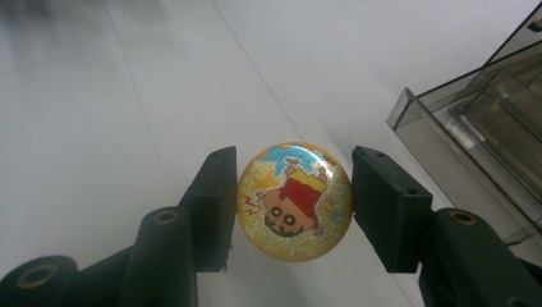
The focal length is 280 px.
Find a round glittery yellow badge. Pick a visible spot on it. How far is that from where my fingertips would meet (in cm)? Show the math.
Where the fingertips would meet: pixel (292, 169), depth ≈ 11.2 cm
Round glittery yellow badge: pixel (294, 196), depth ≈ 8.5 cm
Forward = object depth - fingertip depth = 8.5 - 11.2 = -2.7 cm
Right of the fingertips ≈ -0.1 cm
Down from the fingertips ≈ 0.7 cm
Distance = √(forward² + right² + down²) = √((-2.7)² + (-0.1)² + 0.7²) = 2.8 cm
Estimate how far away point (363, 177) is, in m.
0.083
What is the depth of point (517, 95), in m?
0.150
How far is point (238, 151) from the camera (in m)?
0.186
